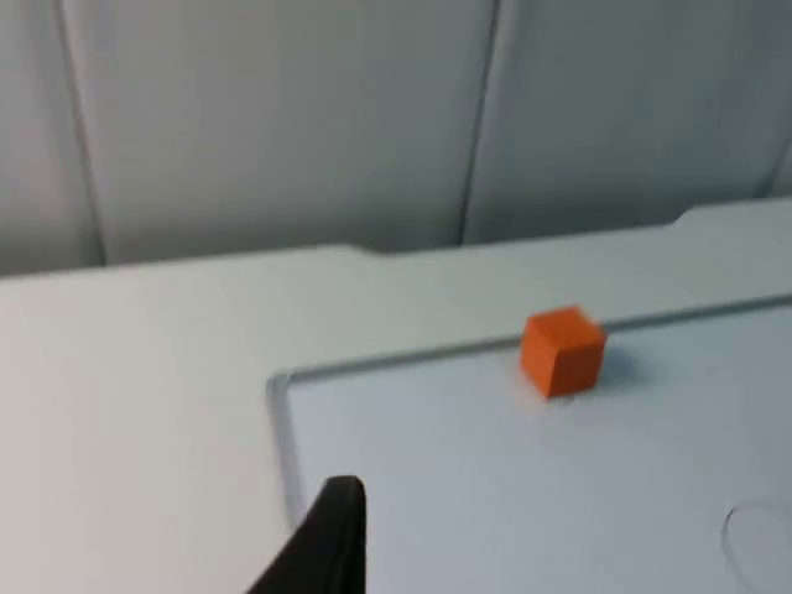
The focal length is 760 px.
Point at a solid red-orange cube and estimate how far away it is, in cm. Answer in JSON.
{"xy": [562, 352], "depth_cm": 60.1}
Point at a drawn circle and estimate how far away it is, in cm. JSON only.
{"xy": [757, 526], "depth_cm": 53.5}
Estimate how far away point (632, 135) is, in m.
0.869
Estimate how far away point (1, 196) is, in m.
0.750
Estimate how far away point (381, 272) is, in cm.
76.4
